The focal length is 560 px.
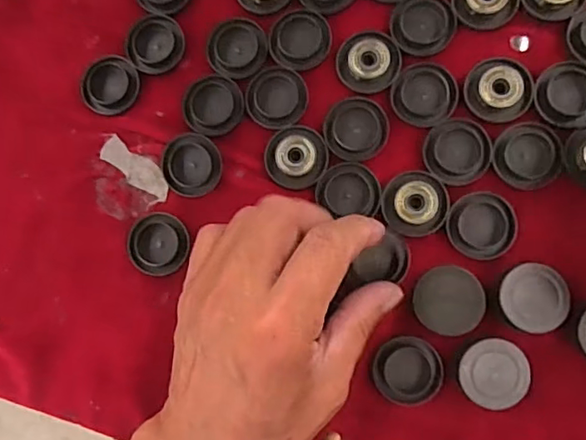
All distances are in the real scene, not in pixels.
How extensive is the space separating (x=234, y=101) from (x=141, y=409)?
0.564 ft

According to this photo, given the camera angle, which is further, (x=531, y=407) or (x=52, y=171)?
(x=52, y=171)

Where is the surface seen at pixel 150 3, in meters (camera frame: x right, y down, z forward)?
(-0.080, -0.121, 0.311)

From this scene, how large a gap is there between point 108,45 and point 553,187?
254 mm

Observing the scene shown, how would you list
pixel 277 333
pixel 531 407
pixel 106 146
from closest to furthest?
pixel 277 333, pixel 531 407, pixel 106 146

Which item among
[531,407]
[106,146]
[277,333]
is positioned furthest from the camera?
[106,146]

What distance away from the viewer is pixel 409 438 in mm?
280

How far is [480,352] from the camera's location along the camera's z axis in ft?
0.87

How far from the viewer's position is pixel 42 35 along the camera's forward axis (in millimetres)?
323

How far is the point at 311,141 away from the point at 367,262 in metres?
0.07

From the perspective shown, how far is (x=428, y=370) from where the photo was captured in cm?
28.0

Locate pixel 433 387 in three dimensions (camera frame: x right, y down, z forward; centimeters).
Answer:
(6.9, 8.3, 28.0)

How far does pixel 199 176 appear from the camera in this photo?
0.30 m

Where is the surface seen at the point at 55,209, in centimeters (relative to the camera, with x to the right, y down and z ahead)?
(-13.5, -0.6, 31.4)

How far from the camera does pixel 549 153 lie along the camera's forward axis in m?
0.28

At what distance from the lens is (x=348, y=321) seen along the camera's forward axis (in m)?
0.26

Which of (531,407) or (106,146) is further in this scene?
(106,146)

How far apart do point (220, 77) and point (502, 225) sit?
16.5cm

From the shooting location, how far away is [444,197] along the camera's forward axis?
11.29 inches

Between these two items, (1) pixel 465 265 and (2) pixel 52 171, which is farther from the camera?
(2) pixel 52 171

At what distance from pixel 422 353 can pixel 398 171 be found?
0.09m

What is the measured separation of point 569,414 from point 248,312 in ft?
0.57

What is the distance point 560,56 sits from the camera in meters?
0.30
